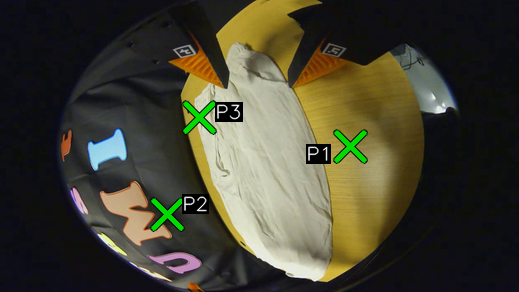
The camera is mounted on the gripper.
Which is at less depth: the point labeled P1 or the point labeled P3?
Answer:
point labeled P1
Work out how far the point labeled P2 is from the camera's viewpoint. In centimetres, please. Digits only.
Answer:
49.2
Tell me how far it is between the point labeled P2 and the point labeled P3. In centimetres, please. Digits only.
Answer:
60.4
